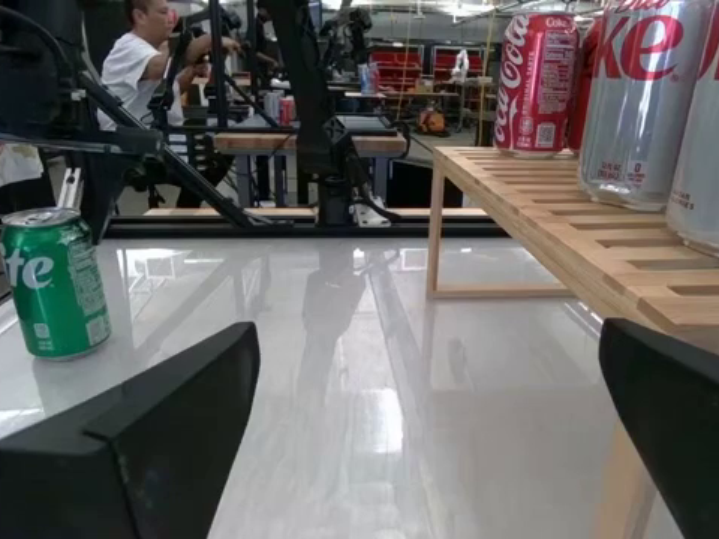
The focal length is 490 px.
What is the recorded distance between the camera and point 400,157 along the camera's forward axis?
229.0 cm

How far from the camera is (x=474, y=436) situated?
34.9cm

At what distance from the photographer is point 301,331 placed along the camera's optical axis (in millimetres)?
499

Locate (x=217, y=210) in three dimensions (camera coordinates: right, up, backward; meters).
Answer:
(-0.223, 0.093, -0.778)

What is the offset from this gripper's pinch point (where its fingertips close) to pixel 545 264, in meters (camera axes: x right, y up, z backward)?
(0.078, 0.021, -0.130)

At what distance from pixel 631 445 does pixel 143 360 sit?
403 mm

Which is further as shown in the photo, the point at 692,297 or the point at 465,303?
the point at 465,303

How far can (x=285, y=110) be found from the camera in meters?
2.32

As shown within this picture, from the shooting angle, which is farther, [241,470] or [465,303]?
[465,303]

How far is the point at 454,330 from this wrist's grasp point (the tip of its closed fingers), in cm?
40.5

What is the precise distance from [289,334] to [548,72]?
33.9 cm

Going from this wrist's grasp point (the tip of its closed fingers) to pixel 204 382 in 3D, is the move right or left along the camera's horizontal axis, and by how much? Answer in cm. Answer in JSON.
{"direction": "left", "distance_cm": 4.1}

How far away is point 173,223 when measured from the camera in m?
0.82

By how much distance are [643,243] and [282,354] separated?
1.071 ft

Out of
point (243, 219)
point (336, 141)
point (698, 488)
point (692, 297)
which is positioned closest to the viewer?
point (698, 488)

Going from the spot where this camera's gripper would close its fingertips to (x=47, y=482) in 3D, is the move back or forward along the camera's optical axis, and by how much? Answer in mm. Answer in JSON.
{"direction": "back", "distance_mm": 57}

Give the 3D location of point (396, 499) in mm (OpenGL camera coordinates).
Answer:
(23, -141, -297)

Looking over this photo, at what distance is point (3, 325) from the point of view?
51.0 cm

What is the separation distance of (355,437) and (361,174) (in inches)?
18.82

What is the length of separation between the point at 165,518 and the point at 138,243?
2.502 ft

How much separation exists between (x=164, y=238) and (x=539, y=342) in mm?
587

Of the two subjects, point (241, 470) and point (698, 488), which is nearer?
point (698, 488)

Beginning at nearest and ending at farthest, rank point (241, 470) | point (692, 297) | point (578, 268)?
point (692, 297)
point (578, 268)
point (241, 470)

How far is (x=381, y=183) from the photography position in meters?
2.32

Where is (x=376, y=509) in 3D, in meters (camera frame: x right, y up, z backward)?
(0.010, -0.143, -0.289)

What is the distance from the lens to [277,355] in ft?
1.49

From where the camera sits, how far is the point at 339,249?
28.96 inches
